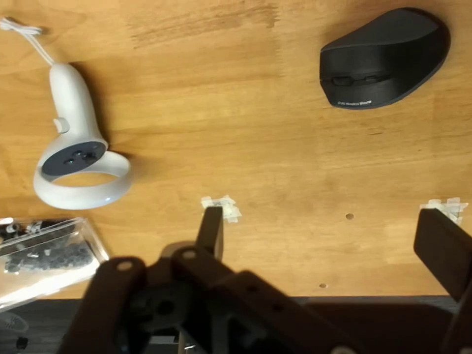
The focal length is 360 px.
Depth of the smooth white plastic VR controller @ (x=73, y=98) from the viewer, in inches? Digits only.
14.1
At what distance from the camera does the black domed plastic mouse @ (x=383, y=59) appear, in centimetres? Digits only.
28.5
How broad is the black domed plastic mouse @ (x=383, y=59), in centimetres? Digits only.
6.8
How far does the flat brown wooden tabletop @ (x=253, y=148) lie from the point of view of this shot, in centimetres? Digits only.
39.2
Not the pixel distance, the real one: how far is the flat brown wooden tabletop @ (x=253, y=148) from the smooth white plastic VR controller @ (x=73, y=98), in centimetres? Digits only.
18.8
